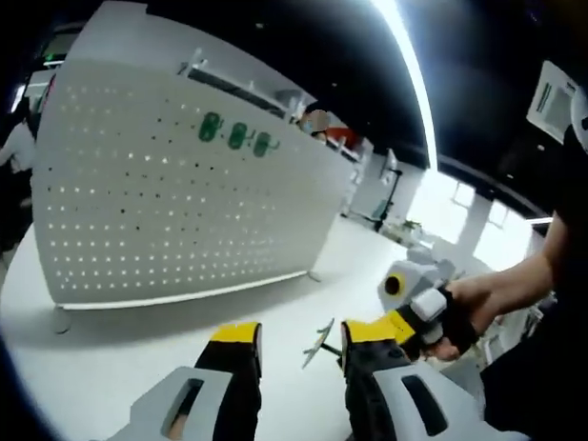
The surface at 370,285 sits 28 inches from the camera.
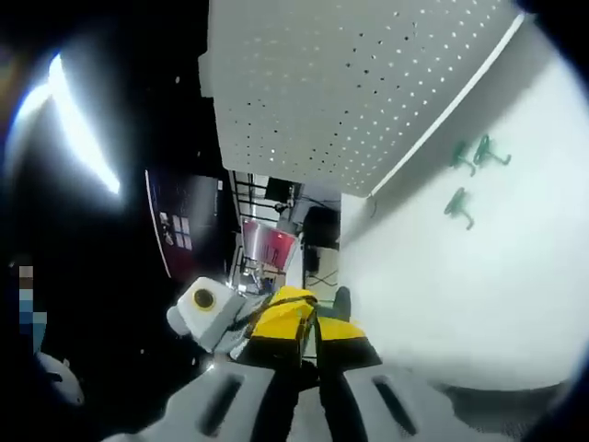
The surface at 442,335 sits 7 inches from the camera.
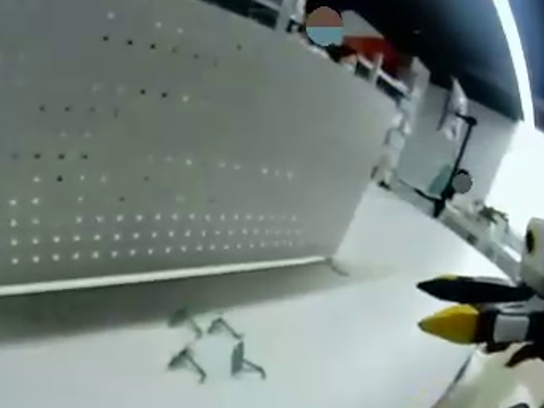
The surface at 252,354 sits 15 inches from the camera.
